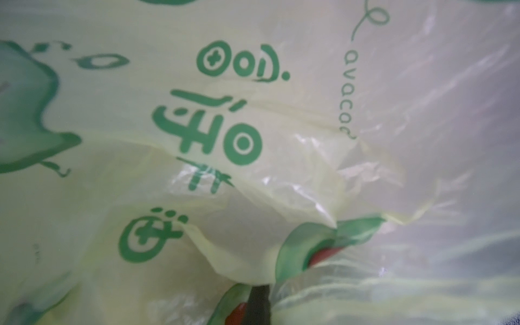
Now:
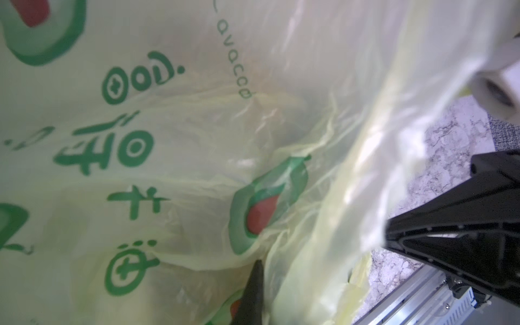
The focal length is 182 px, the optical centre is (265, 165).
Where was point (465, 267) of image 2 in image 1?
moved
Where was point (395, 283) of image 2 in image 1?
out of view
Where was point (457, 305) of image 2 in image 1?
out of view
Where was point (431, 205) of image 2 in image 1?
moved
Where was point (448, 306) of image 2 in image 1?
out of view
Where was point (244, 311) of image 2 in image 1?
on the gripper
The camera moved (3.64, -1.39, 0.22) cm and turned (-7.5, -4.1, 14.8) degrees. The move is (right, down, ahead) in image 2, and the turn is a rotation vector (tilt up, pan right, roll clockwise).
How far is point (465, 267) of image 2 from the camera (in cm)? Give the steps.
Same point in image 1: it moved, so can't triangulate
Estimated depth ≈ 11.2 cm
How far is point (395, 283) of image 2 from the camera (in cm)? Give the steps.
Same point in image 1: out of view, so can't triangulate
Estimated depth ≈ 30.6 cm
